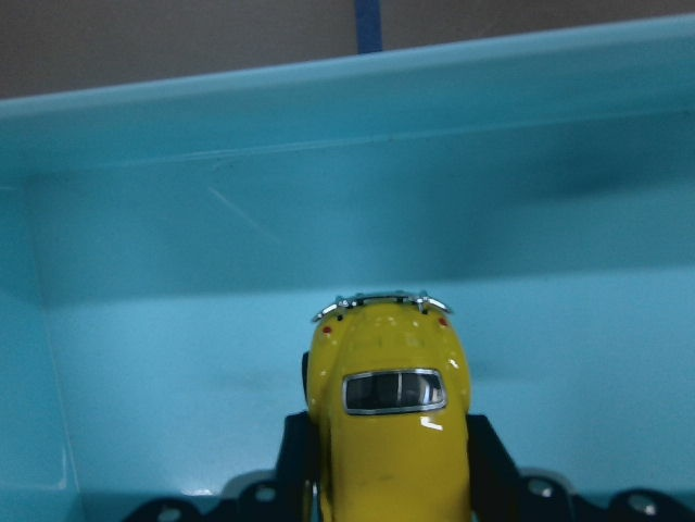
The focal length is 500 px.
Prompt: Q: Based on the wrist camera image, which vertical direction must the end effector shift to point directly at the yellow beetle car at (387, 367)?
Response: Up

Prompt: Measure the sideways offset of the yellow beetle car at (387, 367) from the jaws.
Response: Left: 0.2 cm

